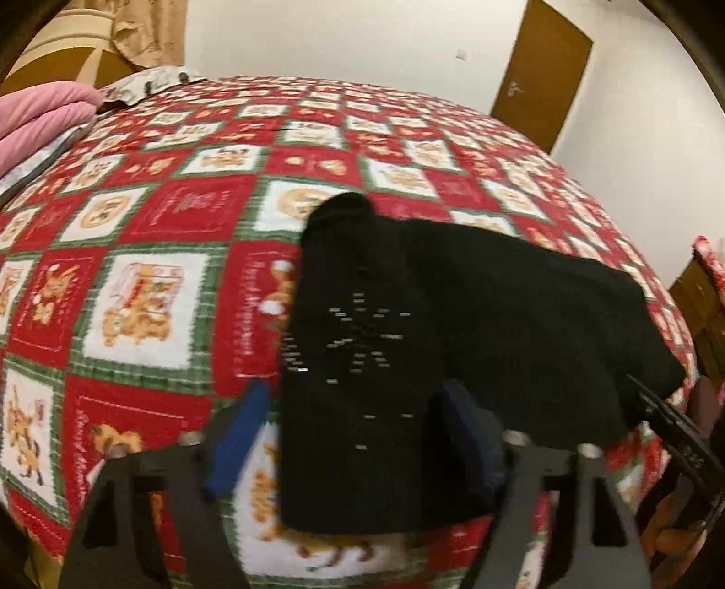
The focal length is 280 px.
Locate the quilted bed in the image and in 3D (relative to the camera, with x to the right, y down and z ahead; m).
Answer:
[147, 294], at (-0.122, -0.002, 0.126)

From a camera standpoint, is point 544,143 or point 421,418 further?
point 544,143

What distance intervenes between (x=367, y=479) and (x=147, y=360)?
11.6 cm

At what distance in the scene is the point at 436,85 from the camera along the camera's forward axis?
1.79 metres

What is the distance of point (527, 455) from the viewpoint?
60 mm

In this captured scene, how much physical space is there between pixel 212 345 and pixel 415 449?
10.3cm

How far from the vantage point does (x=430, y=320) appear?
12.6 centimetres

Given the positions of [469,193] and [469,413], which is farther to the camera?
[469,193]

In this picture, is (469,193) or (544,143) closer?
(469,193)

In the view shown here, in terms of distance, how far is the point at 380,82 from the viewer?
1.73 m

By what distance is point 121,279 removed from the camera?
0.13 meters

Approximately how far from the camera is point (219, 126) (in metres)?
0.33

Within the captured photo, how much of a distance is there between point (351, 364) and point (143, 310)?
11.8 cm

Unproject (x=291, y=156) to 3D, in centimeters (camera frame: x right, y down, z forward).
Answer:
(-7.5, -14.9, 26.9)

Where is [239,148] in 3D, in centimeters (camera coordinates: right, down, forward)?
(-13.9, -17.0, 26.8)

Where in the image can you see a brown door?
(541, 73)

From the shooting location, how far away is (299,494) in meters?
0.08

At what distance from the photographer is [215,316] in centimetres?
13.0

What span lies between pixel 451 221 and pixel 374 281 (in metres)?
0.16
